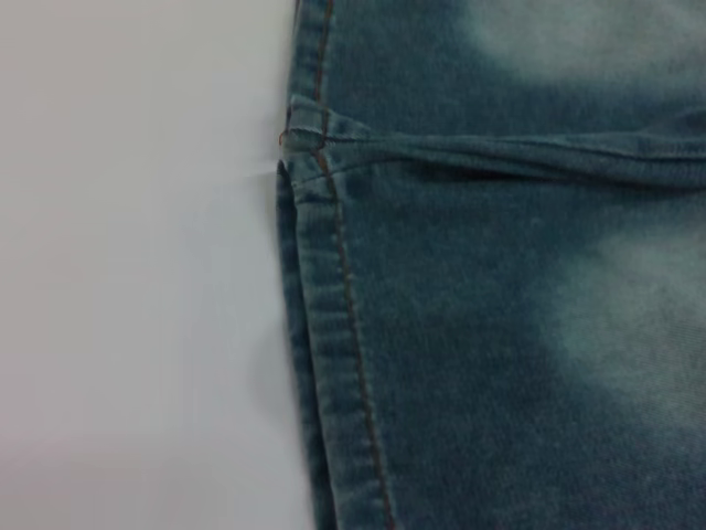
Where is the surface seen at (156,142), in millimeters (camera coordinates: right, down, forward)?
(-68, -45, 243)

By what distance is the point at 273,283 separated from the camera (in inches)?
8.43

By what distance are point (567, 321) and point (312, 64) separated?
13.4 cm

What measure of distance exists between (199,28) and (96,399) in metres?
0.157

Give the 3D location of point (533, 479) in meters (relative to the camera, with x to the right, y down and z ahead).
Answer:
(0.049, 0.056, 0.178)

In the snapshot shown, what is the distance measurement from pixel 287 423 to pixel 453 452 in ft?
0.154

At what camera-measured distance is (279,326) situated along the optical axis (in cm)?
20.6

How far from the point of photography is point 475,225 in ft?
0.716

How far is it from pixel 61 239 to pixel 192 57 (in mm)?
91

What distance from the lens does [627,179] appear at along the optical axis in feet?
0.728

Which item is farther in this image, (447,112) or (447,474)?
(447,112)

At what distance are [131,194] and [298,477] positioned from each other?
113 mm

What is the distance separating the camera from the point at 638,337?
0.648ft

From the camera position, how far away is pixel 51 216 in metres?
0.227

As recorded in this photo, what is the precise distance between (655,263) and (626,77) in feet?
0.260

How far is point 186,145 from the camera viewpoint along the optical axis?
0.243m

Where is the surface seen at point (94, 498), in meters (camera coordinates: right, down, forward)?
(-0.066, 0.061, 0.179)

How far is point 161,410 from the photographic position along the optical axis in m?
0.193

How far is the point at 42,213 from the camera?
0.227 metres
